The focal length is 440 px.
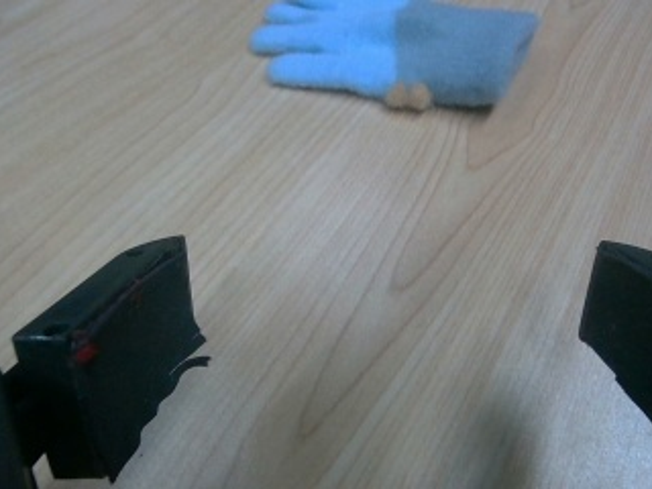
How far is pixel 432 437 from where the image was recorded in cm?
11.2

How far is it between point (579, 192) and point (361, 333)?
93 millimetres

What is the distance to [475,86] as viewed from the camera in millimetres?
171

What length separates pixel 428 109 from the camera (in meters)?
0.184

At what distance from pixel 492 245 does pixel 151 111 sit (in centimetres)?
15.7

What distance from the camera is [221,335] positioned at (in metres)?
0.134

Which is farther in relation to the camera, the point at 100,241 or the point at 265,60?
the point at 265,60

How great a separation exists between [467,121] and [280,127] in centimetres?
7.7

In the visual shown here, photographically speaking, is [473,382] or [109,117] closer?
[473,382]

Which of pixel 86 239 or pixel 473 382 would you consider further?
pixel 86 239

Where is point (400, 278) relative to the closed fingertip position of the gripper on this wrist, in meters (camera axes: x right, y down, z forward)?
(0.009, 0.003, 0.026)

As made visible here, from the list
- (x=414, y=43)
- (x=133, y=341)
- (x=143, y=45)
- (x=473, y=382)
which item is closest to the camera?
(x=133, y=341)

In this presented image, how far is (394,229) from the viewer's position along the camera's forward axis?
150mm

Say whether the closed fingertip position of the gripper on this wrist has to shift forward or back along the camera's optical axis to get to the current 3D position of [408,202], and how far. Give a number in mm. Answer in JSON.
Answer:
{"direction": "forward", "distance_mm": 43}

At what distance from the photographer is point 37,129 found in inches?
7.96

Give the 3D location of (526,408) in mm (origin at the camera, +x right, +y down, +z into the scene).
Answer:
(53, 43, 113)

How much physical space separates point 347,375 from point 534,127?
124mm

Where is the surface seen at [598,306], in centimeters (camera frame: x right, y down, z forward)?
(5.6, 1.3, 8.8)

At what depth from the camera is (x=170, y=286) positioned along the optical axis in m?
0.084

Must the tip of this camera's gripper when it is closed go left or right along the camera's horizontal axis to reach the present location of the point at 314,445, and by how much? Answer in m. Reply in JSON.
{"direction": "left", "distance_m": 0.018}

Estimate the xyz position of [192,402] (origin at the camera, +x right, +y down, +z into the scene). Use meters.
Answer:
(-0.037, 0.044, 0.124)

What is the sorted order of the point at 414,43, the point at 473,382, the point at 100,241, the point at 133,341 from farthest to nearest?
the point at 414,43 → the point at 100,241 → the point at 473,382 → the point at 133,341

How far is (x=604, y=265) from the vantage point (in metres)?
0.086

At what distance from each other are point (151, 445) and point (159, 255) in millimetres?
63

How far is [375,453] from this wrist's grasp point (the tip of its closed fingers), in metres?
0.045

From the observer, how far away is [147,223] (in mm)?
163

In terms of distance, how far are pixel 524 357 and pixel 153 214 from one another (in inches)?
5.26
